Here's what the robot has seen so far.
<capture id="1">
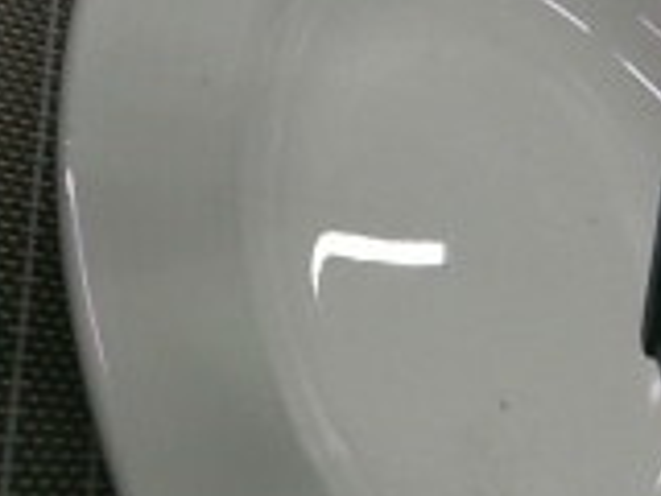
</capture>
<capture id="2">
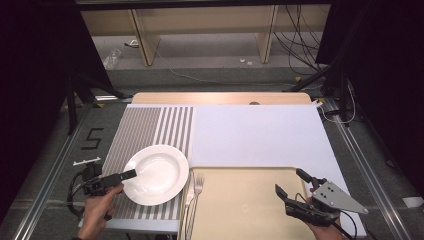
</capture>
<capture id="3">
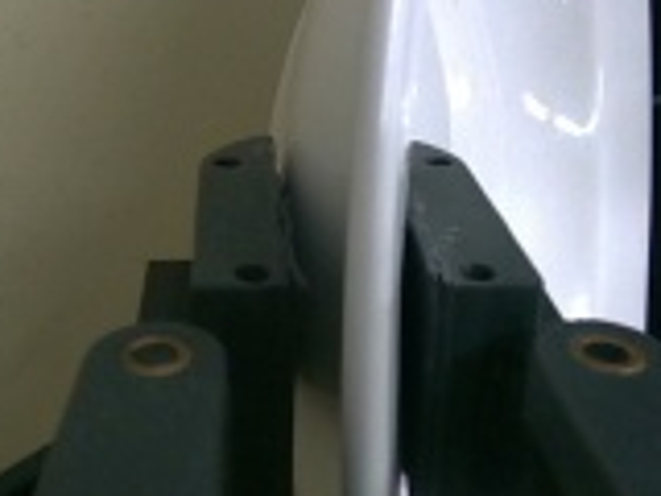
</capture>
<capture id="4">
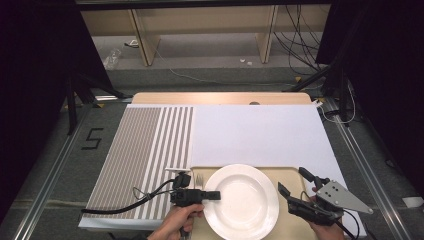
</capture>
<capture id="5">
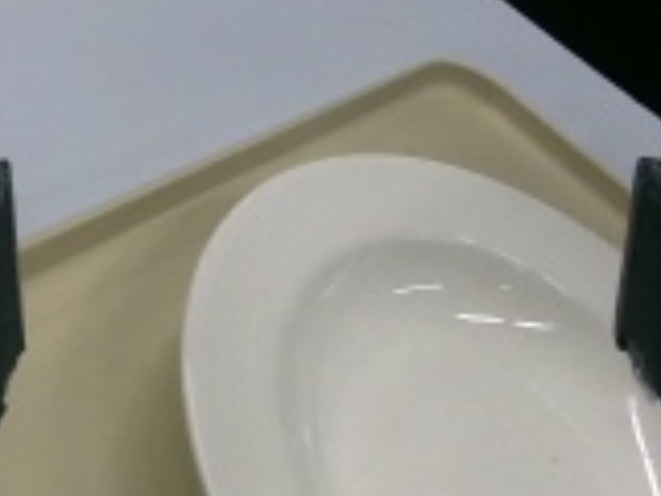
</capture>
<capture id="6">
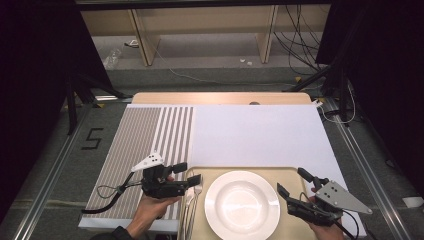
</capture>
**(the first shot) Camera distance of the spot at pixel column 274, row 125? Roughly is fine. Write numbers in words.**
One hundred forty-four millimetres.

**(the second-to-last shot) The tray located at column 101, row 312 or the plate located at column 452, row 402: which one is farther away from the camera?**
The plate.

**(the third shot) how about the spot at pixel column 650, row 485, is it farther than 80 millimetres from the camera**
Nope.

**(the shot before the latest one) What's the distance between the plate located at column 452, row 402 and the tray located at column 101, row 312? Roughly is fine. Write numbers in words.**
One hundred fourteen millimetres.

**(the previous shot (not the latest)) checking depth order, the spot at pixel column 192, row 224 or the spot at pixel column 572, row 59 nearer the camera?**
The spot at pixel column 192, row 224.

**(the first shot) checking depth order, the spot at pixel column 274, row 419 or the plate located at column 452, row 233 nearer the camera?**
The spot at pixel column 274, row 419.

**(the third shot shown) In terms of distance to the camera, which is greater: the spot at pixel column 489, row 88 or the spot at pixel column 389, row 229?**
The spot at pixel column 489, row 88.

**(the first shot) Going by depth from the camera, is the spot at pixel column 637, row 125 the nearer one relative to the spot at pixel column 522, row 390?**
Nope.

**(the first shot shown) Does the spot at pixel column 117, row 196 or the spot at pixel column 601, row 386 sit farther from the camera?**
The spot at pixel column 601, row 386.

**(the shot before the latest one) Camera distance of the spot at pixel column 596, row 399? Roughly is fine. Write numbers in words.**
Three hundred five millimetres.

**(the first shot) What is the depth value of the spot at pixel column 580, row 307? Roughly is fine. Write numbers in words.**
One hundred ninety-four millimetres.

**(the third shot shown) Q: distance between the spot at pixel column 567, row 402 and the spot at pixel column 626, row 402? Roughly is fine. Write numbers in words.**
Four millimetres.

